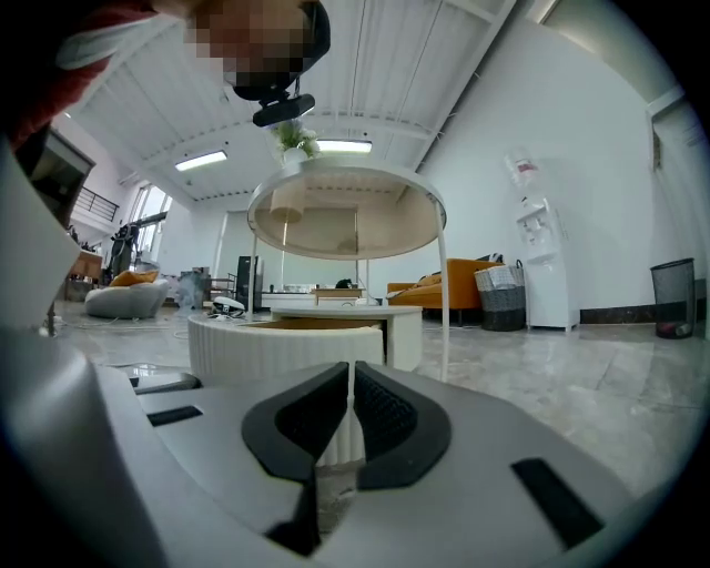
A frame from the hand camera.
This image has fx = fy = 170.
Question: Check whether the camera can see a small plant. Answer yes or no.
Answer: Yes.

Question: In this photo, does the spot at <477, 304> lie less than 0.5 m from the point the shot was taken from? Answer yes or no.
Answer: No.

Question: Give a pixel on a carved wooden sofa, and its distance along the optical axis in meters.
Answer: Can't see any carved wooden sofa.

